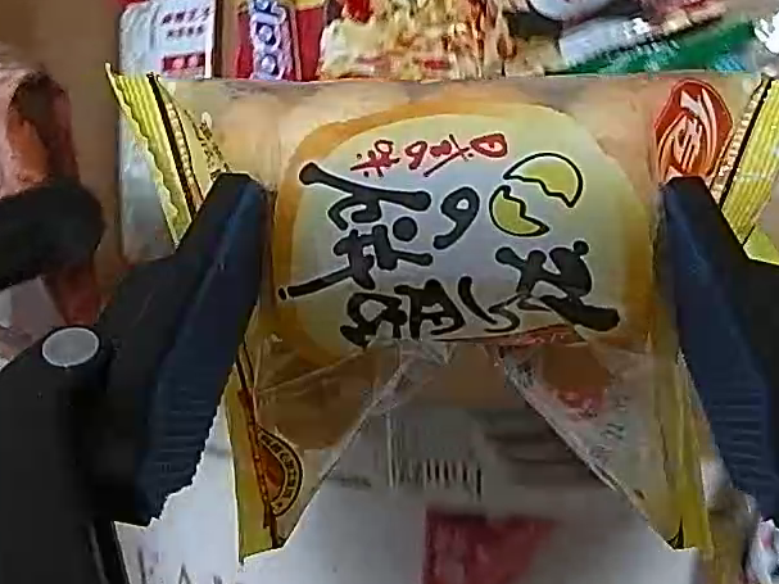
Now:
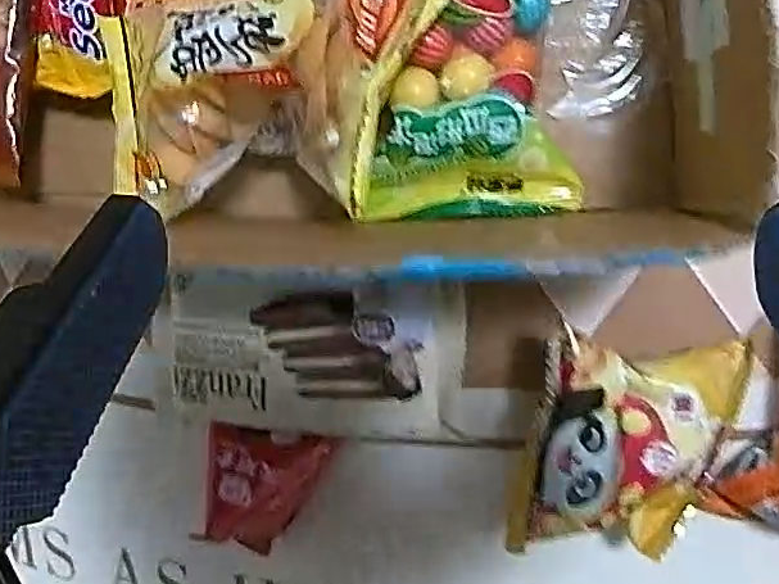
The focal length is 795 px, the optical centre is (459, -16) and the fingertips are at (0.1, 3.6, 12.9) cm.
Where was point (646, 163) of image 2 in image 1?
out of view
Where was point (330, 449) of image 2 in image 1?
[542, 531]
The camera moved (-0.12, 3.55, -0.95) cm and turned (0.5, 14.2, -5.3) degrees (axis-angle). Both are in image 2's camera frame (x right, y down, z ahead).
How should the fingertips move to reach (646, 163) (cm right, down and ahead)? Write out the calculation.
In image 1: out of view, so can't triangulate
Estimated depth ≈ 28.7 cm
Right of the camera ≈ 7.0 cm
Down from the camera ≈ 6.7 cm
From the fingertips = (right, down, depth) - fingertips = (7.0, 6.7, 28.7) - (0.1, 3.6, 12.9) = (6.9, 3.1, 15.8) cm
If I closed now, would that point be between the fingertips? no
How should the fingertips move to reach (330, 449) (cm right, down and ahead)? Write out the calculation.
In image 1: (542, 531)
Lens distortion: too large to triangulate
Estimated depth ≈ 26.7 cm
Right of the camera ≈ -5.0 cm
Down from the camera ≈ 18.1 cm
From the fingertips = (right, down, depth) - fingertips = (-5.0, 18.1, 26.7) - (0.1, 3.6, 12.9) = (-5.1, 14.5, 13.8) cm
If I closed now, would that point be between the fingertips? no
